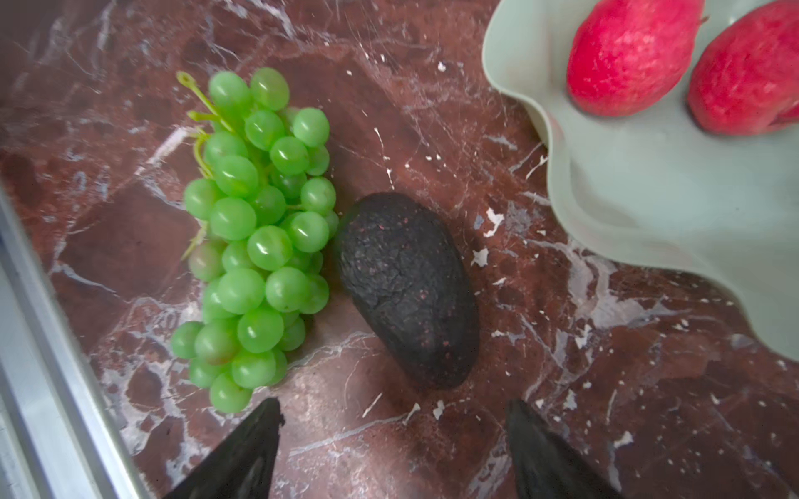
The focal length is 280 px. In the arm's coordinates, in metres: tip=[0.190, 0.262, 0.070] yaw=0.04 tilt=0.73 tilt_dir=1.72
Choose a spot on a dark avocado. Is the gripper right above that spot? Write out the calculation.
Dark avocado: pixel (398, 257)
Spot straight below the gripper: (398, 379)
Gap right in the image ≈ 0.004 m
Gap up in the image ≈ 0.051 m
Image right, in the arm's axes = (cos(yaw), sin(yaw)) = (cos(0.04), sin(0.04)) = (0.999, 0.040)
Image up, in the arm's axes = (-sin(yaw), cos(yaw)) = (-0.040, 0.999)
Move = gap right × image right + gap up × image up = 0.004 × (0.999, 0.040) + 0.051 × (-0.040, 0.999) = (0.002, 0.051) m
New position = tip + move = (0.190, 0.262) + (0.002, 0.051) = (0.192, 0.313) m
Length of the move = √(0.002² + 0.051²) = 0.051 m
Lined up (within 0.02 m)? 0.051 ≥ 0.02, so no
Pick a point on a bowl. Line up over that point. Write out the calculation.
Bowl: pixel (667, 196)
Spot straight below the gripper: (398, 379)
Gap right in the image ≈ 0.155 m
Gap up in the image ≈ 0.092 m
Image right, in the arm's axes = (cos(yaw), sin(yaw)) = (cos(0.04), sin(0.04)) = (0.999, 0.040)
Image up, in the arm's axes = (-sin(yaw), cos(yaw)) = (-0.040, 0.999)
Move = gap right × image right + gap up × image up = 0.155 × (0.999, 0.040) + 0.092 × (-0.040, 0.999) = (0.151, 0.098) m
New position = tip + move = (0.190, 0.262) + (0.151, 0.098) = (0.341, 0.360) m
Length of the move = √(0.151² + 0.098²) = 0.180 m
Lined up before moving (within 0.02 m)? 0.180 ≥ 0.02, so no
